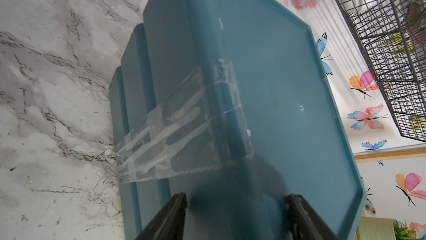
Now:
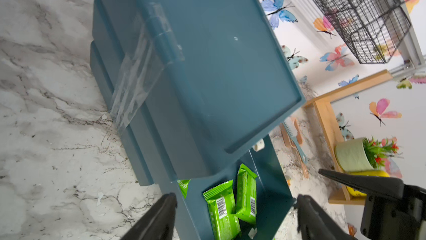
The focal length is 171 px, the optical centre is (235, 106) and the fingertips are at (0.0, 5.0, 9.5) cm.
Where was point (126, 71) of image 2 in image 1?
[153, 125]
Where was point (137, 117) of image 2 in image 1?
[149, 181]
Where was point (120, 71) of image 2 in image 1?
[144, 119]
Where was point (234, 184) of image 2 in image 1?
out of view
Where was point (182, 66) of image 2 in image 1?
[250, 168]
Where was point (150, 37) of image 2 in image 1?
[209, 110]
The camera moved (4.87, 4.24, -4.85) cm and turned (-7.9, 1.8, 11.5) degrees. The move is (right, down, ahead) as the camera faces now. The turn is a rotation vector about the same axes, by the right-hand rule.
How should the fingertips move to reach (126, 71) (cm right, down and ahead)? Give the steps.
Same point in image 1: (153, 125)
Lens distortion: small
With the camera's turn undone = (153, 125) rotated by (7.9, -1.8, -11.5) degrees = (151, 118)
Shift in y = 118 - 71 = 47 px
Pixels from centre = 118 - 106 = 12 px
Depth = (focal length * move down - pixels from centre * move ahead) / shift = (171 * 4.24 - 12 * (-4.85)) / 47 = (725.04 - (-58.2)) / 47 = 783.24 / 47 = 16.7 cm
Right of the camera ~ -10.7 cm
Down from the camera ~ -3.2 cm
Offset = (right, down, depth) - fingertips = (-10.7, -3.2, 16.7) - (0.0, 5.0, 9.5) = (-10.7, -8.2, 7.2) cm
Between the fingers? no
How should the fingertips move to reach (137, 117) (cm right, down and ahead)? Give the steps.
Same point in image 1: (149, 181)
Lens distortion: small
With the camera's turn undone = (149, 181) rotated by (7.9, -1.8, -11.5) degrees = (161, 171)
Shift in y = 171 - 117 = 54 px
Pixels from centre = 171 - 106 = 65 px
Depth = (focal length * move down - pixels from centre * move ahead) / shift = (171 * 4.24 - 65 * (-4.85)) / 54 = (725.04 - (-315.25)) / 54 = 1040.29 / 54 = 19.3 cm
Right of the camera = (x - centre x) * depth / focal length = (137 - 235) * 19.3 / 171 = -11.1 cm
Down from the camera = (y - centre y) * depth / focal length = (117 - 106) * 19.3 / 171 = 1.2 cm
Offset = (right, down, depth) - fingertips = (-11.1, 1.2, 19.3) - (0.0, 5.0, 9.5) = (-11.1, -3.8, 9.8) cm
Between the fingers? no
